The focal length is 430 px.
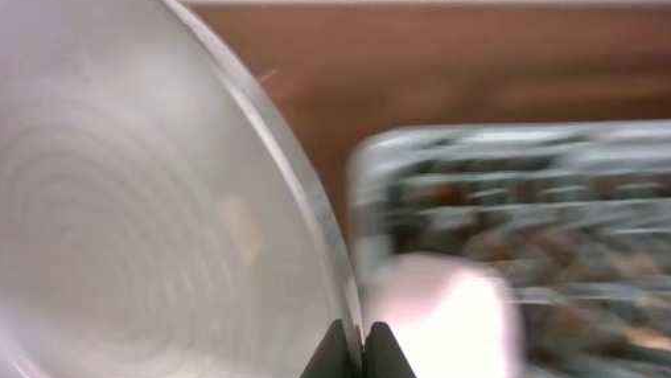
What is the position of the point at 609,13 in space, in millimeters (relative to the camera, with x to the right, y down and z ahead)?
(267, -171, 402)

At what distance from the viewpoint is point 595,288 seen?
33.9cm

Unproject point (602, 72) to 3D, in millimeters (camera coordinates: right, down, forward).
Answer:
(252, -110, 390)

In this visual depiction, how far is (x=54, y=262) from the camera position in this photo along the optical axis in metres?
0.134

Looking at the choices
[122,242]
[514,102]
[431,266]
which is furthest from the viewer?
[514,102]

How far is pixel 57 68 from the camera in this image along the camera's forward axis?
0.356 feet

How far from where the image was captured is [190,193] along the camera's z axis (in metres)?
0.110

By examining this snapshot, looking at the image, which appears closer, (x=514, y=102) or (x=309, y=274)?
(x=309, y=274)

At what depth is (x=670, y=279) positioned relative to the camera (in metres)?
0.334

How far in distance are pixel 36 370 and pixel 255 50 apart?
313 millimetres

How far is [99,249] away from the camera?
0.126 metres

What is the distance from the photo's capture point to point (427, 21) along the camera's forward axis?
1.323 feet

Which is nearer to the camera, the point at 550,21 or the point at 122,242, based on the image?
the point at 122,242

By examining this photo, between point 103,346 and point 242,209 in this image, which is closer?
point 242,209

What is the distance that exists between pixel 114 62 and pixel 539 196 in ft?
1.108

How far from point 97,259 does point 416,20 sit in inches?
14.24

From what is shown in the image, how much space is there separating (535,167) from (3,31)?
351mm

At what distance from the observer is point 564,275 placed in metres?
0.344

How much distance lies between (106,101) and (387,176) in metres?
0.269

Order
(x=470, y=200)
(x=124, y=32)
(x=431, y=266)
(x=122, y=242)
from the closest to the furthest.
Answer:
(x=124, y=32), (x=122, y=242), (x=431, y=266), (x=470, y=200)

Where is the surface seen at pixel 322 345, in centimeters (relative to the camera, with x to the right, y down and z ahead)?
(-0.2, 2.9, 8.0)

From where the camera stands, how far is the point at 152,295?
126mm

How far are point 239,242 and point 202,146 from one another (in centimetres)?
2.5
